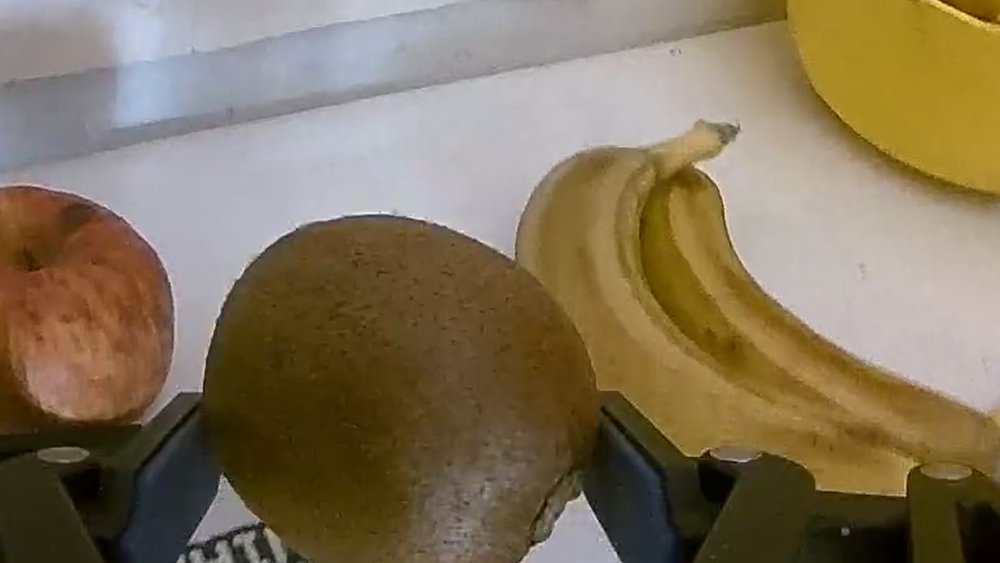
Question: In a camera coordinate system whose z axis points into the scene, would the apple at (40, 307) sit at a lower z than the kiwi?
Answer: no

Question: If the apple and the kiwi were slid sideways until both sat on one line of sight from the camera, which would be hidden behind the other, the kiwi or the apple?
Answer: the apple

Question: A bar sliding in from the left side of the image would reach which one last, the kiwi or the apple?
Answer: the kiwi

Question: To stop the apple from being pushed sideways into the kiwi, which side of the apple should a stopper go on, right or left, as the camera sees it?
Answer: right

